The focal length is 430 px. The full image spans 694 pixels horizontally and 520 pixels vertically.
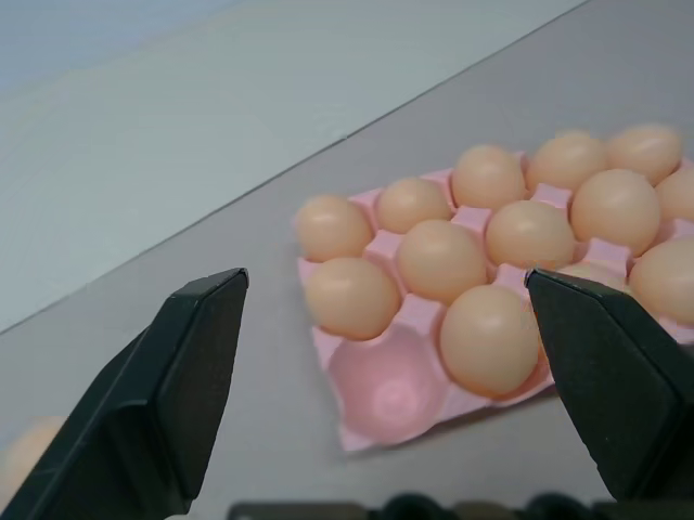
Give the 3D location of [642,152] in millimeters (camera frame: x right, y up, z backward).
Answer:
(161, 60, -229)

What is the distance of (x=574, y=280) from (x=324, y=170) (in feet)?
0.779

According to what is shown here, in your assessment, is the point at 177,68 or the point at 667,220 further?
the point at 177,68

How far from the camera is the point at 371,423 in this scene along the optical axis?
168 mm

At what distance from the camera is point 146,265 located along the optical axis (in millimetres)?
262

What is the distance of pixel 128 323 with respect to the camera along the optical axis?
0.764ft

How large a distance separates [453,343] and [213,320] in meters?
0.111

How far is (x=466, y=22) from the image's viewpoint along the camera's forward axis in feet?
1.552

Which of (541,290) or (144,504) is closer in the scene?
(144,504)

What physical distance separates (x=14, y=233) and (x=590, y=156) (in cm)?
37.5

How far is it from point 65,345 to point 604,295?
0.826 ft

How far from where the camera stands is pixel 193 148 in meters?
0.350

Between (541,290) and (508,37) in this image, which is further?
(508,37)

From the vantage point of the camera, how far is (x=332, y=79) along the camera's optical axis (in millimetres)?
411

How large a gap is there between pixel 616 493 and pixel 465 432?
111 millimetres

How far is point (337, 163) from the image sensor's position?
312 mm

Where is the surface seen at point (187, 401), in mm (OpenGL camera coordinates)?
(-26, -23, -68)

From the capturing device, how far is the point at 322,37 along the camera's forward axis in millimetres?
488

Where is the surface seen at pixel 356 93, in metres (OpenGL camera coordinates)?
(0.008, 0.152, -0.385)

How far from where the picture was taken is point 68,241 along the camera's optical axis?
0.287 meters

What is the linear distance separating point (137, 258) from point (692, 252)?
28.6cm

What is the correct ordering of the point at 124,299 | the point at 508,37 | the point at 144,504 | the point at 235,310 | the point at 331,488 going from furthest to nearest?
the point at 508,37
the point at 124,299
the point at 331,488
the point at 235,310
the point at 144,504

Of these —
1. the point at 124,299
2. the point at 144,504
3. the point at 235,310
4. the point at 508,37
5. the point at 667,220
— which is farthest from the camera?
the point at 508,37
